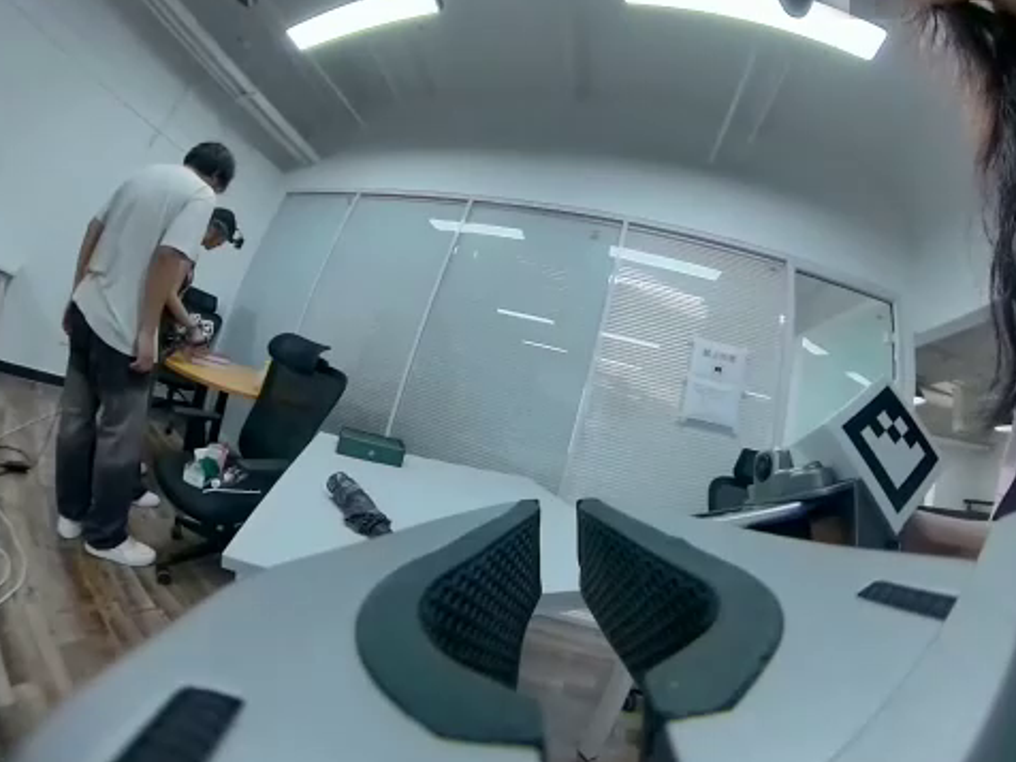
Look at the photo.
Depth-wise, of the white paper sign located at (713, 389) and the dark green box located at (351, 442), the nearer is the dark green box.
